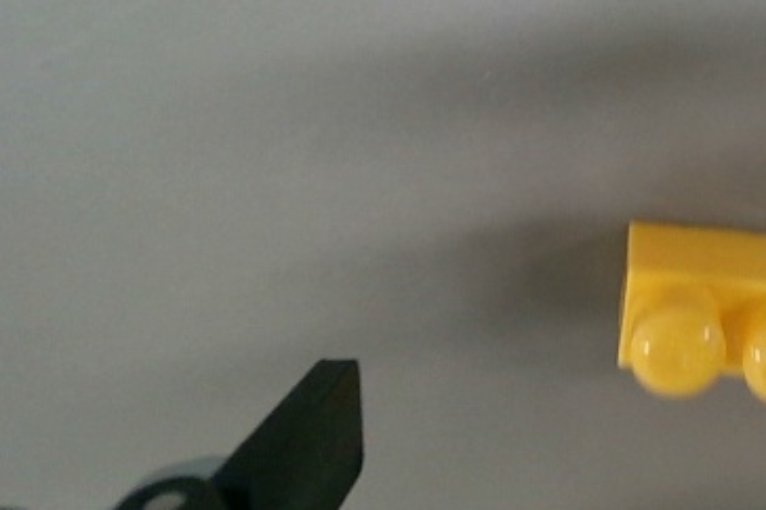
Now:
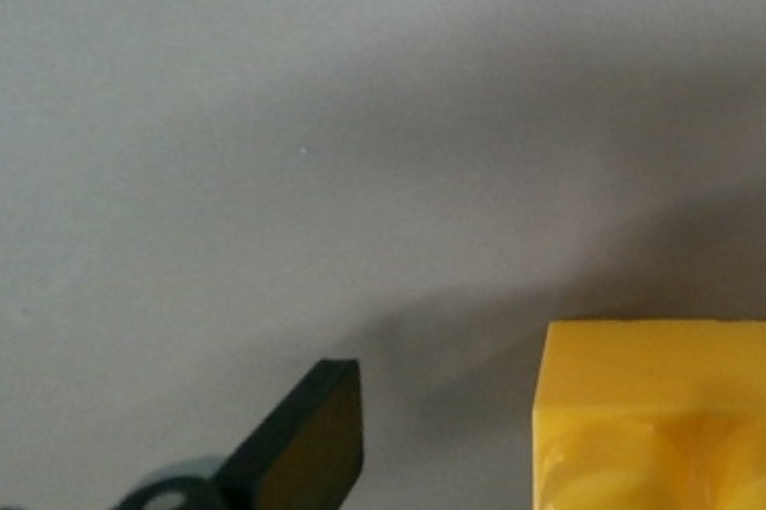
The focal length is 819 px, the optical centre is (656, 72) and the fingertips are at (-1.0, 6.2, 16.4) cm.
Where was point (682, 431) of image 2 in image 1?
[725, 294]
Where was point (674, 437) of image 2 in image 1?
[719, 297]
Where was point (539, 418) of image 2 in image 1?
[632, 276]
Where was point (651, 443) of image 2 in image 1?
[705, 299]
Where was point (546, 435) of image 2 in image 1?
[635, 287]
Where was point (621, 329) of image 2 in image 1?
[681, 229]
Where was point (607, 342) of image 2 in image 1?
[673, 235]
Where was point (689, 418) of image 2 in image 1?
[730, 286]
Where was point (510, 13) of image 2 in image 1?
[642, 1]
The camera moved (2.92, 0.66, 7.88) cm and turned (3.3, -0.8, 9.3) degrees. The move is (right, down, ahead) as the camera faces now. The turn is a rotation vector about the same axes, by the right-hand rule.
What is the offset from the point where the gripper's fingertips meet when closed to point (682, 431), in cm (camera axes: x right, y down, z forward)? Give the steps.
In image 1: (725, 294)
Lens distortion: small
With the camera's turn undone = (725, 294) rotated by (-3.3, 0.8, -9.3) degrees = (777, 330)
Disparity in y = 330 - 431 = -101 px
Pixels from centre = 330 - 72 = 258 px
Depth = (focal length × move down - pixels from centre × move ahead) / disparity = (819 × 0.66 - 258 × 7.88) / (-101) = (540.54 - 2033.04) / (-101) = -1492.5 / (-101) = 14.8 cm
Right of the camera = (x - centre x) × depth / focal length = (682 - 656) × 14.8 / 819 = 0.5 cm
Down from the camera = (y - centre y) × depth / focal length = (431 - 72) × 14.8 / 819 = 6.5 cm
Offset = (right, down, depth) - fingertips = (0.5, 6.5, 14.8) - (-1.0, 6.2, 16.4) = (1.5, 0.3, -1.6) cm
Between the fingers? yes
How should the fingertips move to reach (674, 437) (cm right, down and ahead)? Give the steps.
In image 1: (719, 297)
Lens distortion: small
With the camera's turn undone = (719, 297) rotated by (-3.3, 0.8, -9.3) degrees = (772, 334)
Disparity in y = 334 - 437 = -103 px
Pixels from centre = 334 - 72 = 262 px
Depth = (focal length × move down - pixels from centre × move ahead) / disparity = (819 × 0.66 - 262 × 7.88) / (-103) = (540.54 - 2064.56) / (-103) = -1524.02 / (-103) = 14.8 cm
Right of the camera = (x - centre x) × depth / focal length = (674 - 656) × 14.8 / 819 = 0.3 cm
Down from the camera = (y - centre y) × depth / focal length = (437 - 72) × 14.8 / 819 = 6.6 cm
Offset = (right, down, depth) - fingertips = (0.3, 6.6, 14.8) - (-1.0, 6.2, 16.4) = (1.3, 0.4, -1.6) cm
Between the fingers? yes
